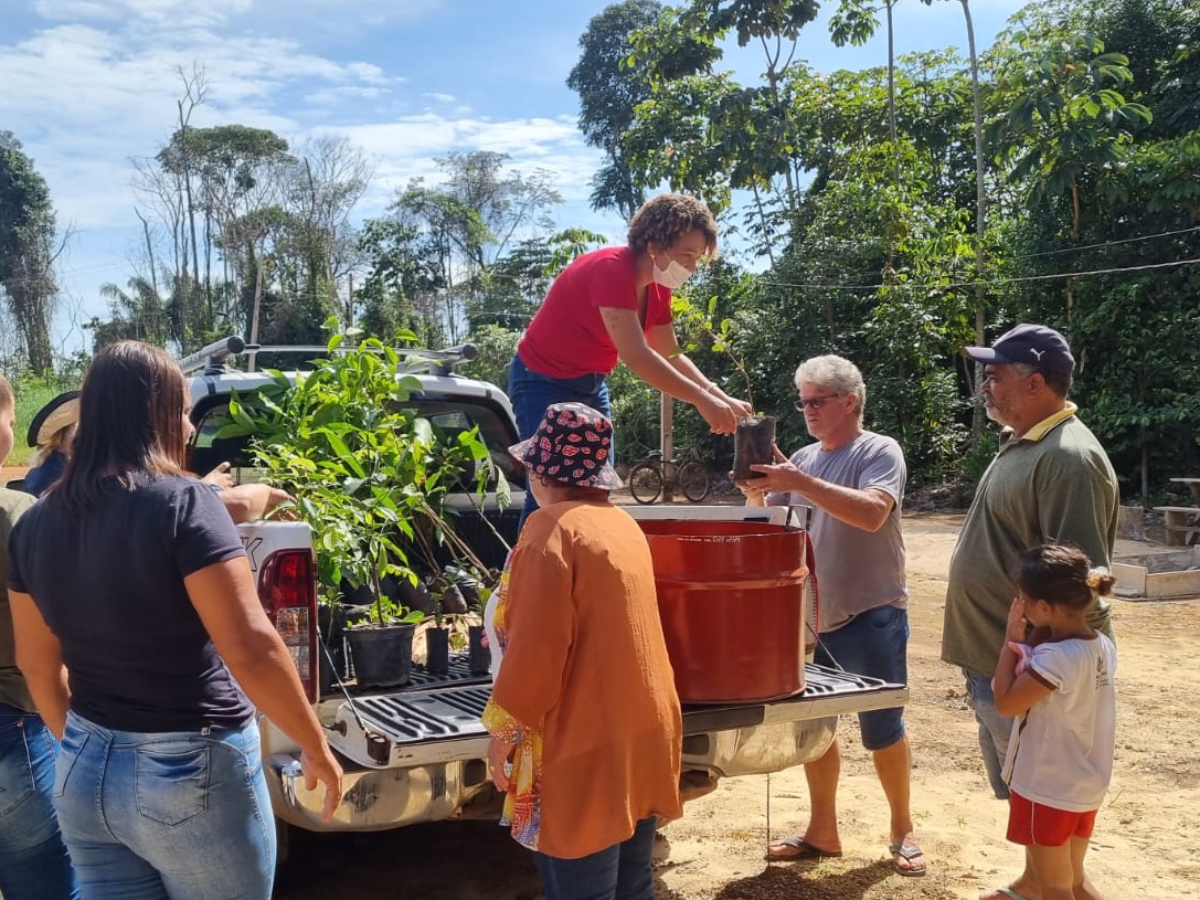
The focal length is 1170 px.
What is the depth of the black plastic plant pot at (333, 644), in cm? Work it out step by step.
Endpoints: (333, 603), (334, 690)
True size ≈ 27.1 cm
Size in the image = √((334 - 333)² + (690 - 603)²) = 87 px
Distance = focal length · true size / size in the image = 1170 · 27.1 / 87 = 364.4 cm
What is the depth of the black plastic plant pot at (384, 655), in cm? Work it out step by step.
Endpoints: (344, 633), (414, 633)
True size ≈ 21.1 cm
Size in the image = 414 - 344 = 70 px
Distance = focal length · true size / size in the image = 1170 · 21.1 / 70 = 352.7 cm
